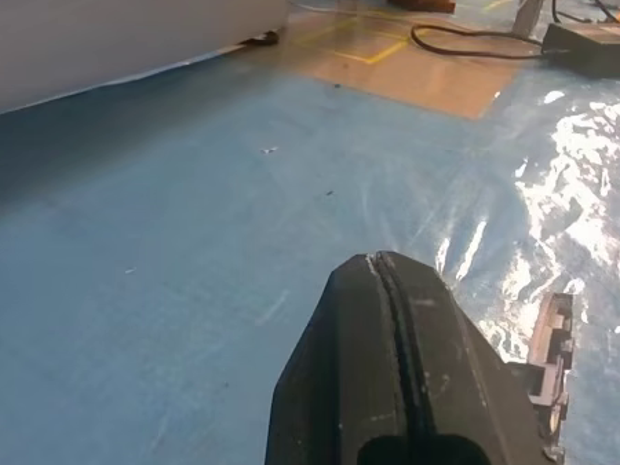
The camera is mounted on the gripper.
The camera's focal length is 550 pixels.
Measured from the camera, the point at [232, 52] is 0.62 m away.
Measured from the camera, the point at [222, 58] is 0.61 m away.
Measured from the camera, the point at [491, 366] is 0.07 m away.
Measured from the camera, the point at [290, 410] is 0.06 m away.
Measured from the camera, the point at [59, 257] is 0.30 m away.
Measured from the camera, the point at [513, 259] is 0.32 m away.
